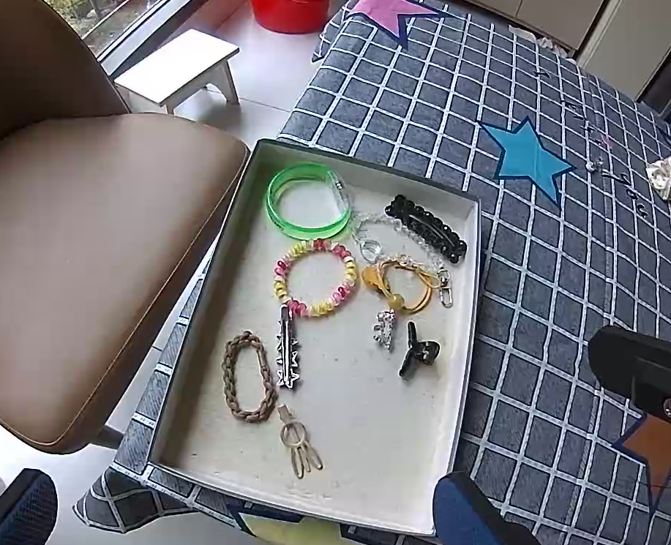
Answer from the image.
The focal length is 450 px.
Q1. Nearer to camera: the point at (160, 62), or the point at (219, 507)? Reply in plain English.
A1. Closer: the point at (219, 507)

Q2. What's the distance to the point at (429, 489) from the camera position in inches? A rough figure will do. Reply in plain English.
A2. Roughly 12 inches from the viewpoint.

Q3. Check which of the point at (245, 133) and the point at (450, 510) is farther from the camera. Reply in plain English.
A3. The point at (245, 133), by depth.

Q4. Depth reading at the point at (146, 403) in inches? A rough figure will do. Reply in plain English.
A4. That's 12 inches.

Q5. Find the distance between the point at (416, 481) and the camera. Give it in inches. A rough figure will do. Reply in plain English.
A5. Around 13 inches.

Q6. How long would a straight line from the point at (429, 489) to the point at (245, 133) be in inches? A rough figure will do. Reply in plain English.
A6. Looks like 44 inches.

